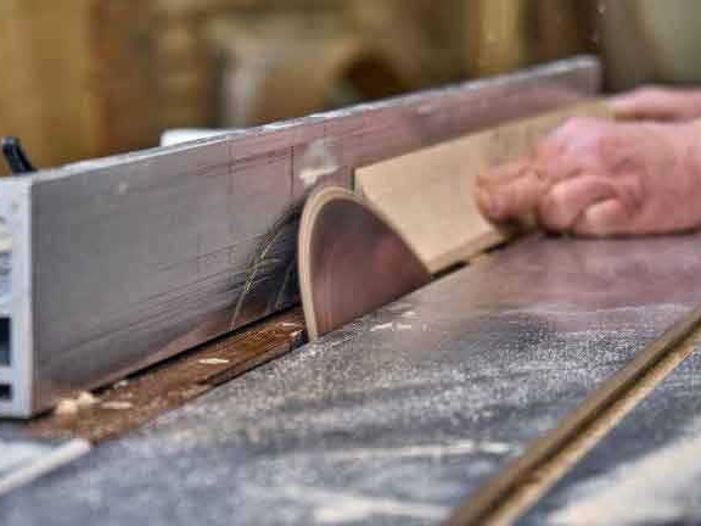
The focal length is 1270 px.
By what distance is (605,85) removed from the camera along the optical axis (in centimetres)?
335

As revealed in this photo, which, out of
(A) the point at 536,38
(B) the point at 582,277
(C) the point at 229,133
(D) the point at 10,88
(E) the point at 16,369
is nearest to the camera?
(E) the point at 16,369

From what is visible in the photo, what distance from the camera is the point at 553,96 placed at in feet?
7.84

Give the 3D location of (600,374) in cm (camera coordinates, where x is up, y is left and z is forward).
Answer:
(-11, -24, 125)

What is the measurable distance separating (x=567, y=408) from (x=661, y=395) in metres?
0.11

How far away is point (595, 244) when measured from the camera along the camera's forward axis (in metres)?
1.98

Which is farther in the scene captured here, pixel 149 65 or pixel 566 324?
pixel 149 65

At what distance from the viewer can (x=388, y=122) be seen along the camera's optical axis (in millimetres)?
1771

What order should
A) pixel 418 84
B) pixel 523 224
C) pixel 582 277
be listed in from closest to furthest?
pixel 582 277, pixel 523 224, pixel 418 84

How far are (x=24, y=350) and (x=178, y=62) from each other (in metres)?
4.49

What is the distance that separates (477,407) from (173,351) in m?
0.36

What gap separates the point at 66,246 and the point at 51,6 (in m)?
3.89

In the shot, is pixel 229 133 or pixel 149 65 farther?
pixel 149 65

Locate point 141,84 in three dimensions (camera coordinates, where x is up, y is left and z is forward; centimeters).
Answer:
(74, 87, 522)

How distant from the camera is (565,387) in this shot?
1200 mm

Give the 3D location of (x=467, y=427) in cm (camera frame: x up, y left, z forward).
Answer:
(-14, -10, 108)

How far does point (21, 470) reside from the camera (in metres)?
0.97

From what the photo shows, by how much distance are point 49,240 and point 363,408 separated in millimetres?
317

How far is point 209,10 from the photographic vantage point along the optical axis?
559cm

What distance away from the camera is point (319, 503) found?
91 cm

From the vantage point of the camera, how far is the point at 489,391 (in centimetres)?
119

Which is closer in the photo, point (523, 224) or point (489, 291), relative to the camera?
point (489, 291)

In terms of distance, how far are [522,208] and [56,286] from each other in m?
1.08
